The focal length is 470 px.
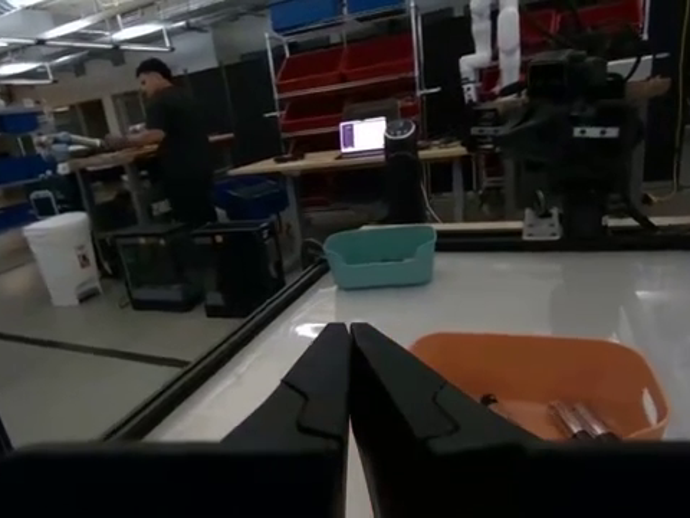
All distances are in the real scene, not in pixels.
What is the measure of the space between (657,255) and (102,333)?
2.860 metres

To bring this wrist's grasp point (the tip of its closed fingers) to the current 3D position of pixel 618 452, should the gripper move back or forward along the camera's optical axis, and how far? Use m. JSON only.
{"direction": "back", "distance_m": 0.073}

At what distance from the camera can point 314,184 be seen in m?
3.711

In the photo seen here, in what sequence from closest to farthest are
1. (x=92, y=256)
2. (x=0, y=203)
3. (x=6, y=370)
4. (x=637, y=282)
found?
(x=637, y=282) → (x=6, y=370) → (x=92, y=256) → (x=0, y=203)

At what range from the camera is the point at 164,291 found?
2955mm

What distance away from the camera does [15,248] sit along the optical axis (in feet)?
14.123

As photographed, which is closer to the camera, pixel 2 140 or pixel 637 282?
pixel 637 282

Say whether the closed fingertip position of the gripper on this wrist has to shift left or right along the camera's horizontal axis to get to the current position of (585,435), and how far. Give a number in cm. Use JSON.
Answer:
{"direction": "right", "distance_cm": 16.2}

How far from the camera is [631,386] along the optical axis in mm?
341

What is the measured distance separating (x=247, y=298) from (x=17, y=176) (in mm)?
2702

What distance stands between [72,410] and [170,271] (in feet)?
3.702

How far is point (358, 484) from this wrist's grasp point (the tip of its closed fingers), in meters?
0.243

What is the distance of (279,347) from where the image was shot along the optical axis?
51.4 centimetres

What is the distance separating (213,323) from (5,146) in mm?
3021

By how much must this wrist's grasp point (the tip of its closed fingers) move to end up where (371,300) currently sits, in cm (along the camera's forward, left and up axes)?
(50.7, -3.3, -3.4)

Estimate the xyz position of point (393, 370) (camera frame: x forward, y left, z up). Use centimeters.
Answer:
(8.0, -0.8, -1.9)

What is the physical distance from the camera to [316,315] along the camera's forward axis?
58.5cm

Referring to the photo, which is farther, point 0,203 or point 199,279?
point 0,203

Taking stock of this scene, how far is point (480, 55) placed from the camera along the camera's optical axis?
8.396ft

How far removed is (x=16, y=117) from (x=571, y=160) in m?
4.935

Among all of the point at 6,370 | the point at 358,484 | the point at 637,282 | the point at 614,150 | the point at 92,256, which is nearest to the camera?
the point at 358,484

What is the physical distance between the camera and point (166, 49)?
4601mm

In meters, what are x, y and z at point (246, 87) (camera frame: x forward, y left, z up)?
(4.089, 0.883, 1.529)

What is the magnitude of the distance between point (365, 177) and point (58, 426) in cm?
249.3

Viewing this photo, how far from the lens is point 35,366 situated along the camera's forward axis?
239.9 centimetres

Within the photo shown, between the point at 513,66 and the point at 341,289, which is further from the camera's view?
the point at 513,66

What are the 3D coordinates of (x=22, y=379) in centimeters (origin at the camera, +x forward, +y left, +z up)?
(227.0, 168.8, -62.9)
